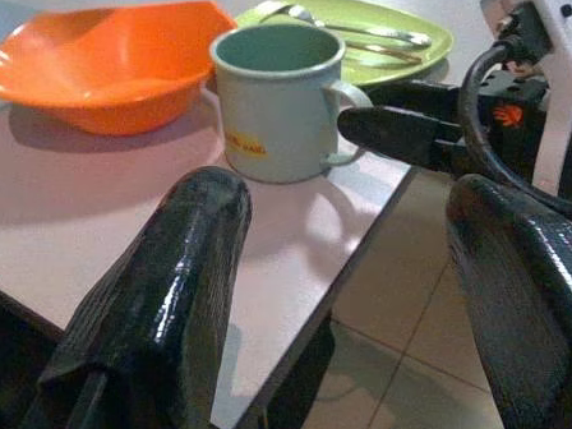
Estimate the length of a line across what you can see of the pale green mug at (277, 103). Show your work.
True size ~ 8.5 cm
Edges: (220, 112), (361, 90)
Size in pixels = sqrt((361 - 220)**2 + (112 - 90)**2) = 143 px
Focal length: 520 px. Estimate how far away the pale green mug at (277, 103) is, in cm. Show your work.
Depth = focal length * true size / size in pixels = 520 * 8.5 / 143 = 30.9 cm
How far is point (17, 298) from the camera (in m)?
0.254
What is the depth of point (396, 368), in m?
0.954
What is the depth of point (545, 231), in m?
0.072
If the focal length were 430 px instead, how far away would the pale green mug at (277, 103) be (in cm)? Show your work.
Depth = focal length * true size / size in pixels = 430 * 8.5 / 143 = 25.6 cm
